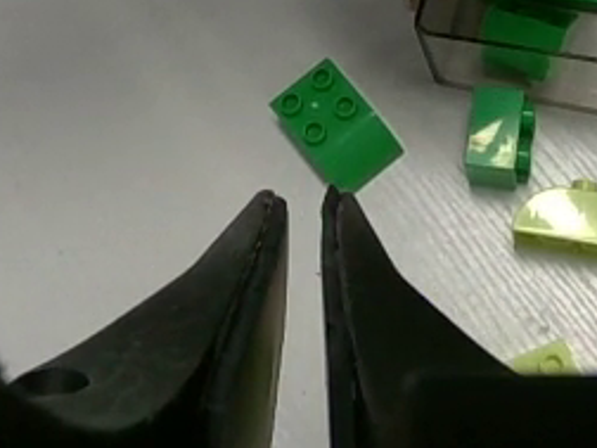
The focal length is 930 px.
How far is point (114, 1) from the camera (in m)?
0.44
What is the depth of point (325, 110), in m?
0.38
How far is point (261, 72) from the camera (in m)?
0.41
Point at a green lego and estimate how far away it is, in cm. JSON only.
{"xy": [339, 133], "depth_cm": 37.2}
